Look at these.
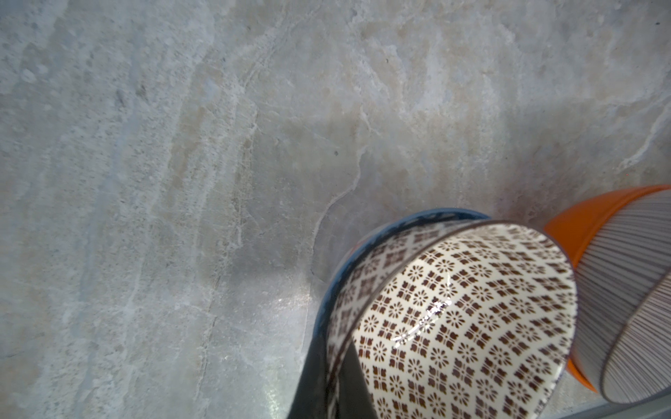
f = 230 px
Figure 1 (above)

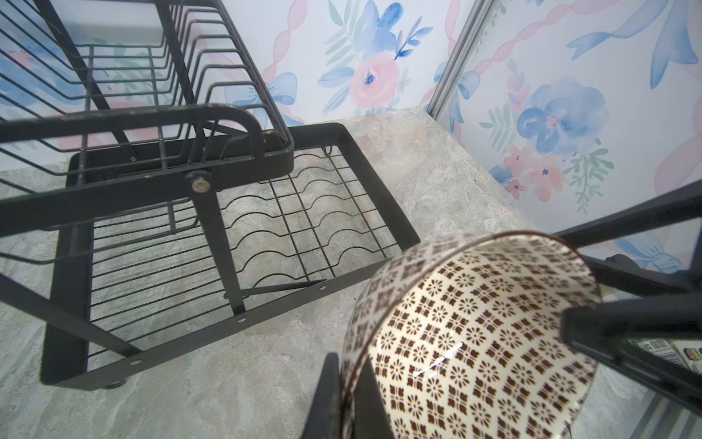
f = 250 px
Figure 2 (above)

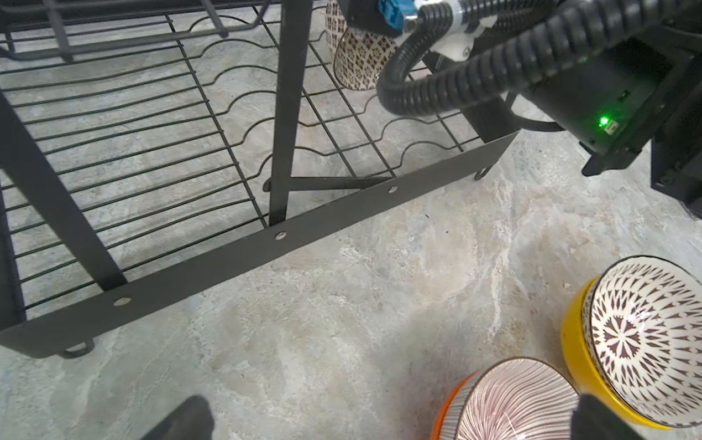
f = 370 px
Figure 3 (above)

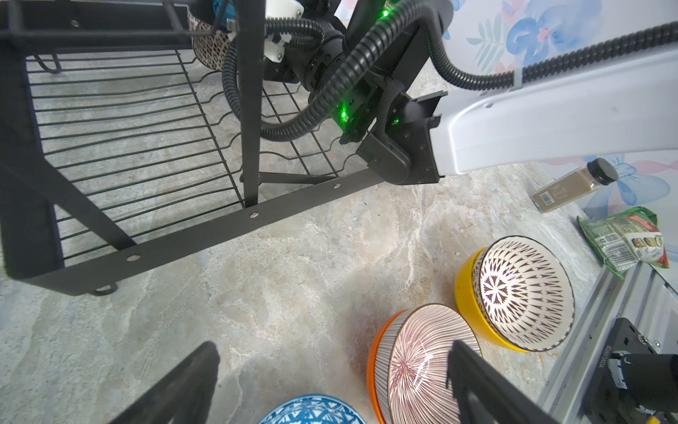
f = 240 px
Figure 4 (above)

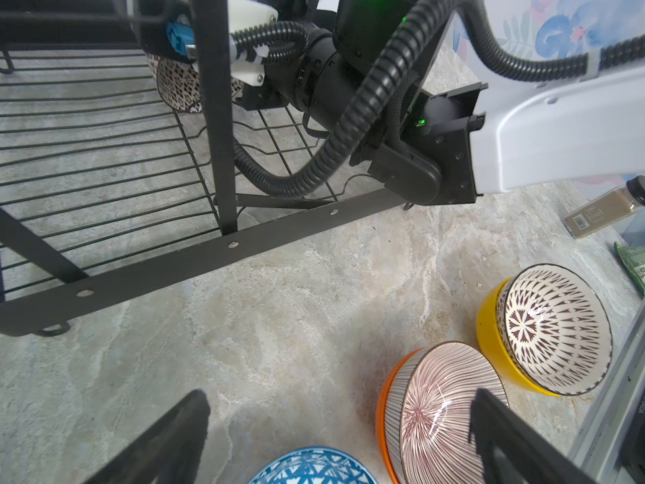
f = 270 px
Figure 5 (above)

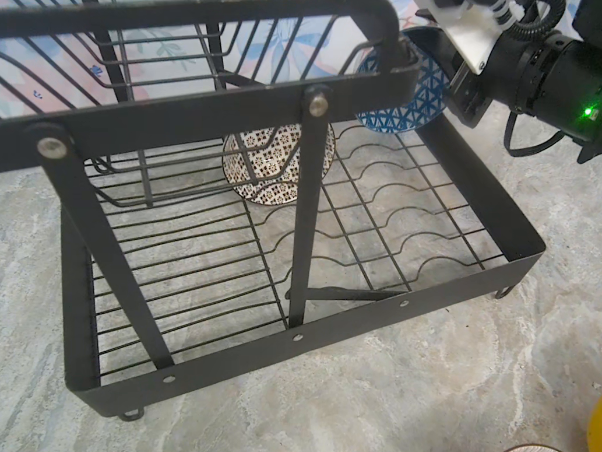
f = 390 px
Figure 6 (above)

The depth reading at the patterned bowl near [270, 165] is 0.460 m.
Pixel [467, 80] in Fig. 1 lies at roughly 0.154 m from the camera.
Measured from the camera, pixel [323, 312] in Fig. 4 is 0.264 m away.
